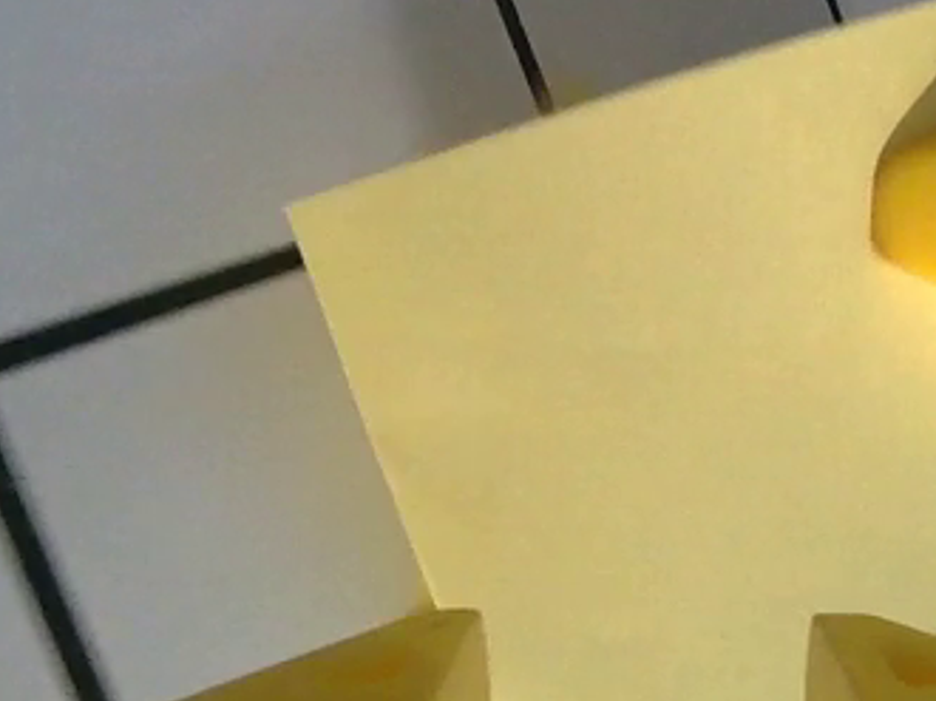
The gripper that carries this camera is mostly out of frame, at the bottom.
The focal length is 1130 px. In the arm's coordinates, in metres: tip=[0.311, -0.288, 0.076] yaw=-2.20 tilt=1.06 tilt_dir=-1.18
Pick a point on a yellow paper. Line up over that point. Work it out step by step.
Yellow paper: at (673, 429)
Going straight down, the gripper lands at: (276, 675)
Gap right in the image ≈ 0.035 m
Gap up in the image ≈ 0.030 m
Image right, in the arm's axes = (cos(yaw), sin(yaw)) = (cos(-2.20), sin(-2.20)) = (-0.589, -0.808)
Image up, in the arm's axes = (-sin(yaw), cos(yaw)) = (0.808, -0.589)
Move = gap right × image right + gap up × image up = 0.035 × (-0.589, -0.808) + 0.030 × (0.808, -0.589) = (0.004, -0.046) m
New position = tip + move = (0.311, -0.288) + (0.004, -0.046) = (0.315, -0.334) m
Distance to move = √(0.004² + (-0.046)²) = 0.046 m
Lined up before the move (within 0.02 m)? 0.046 ≥ 0.02, so no
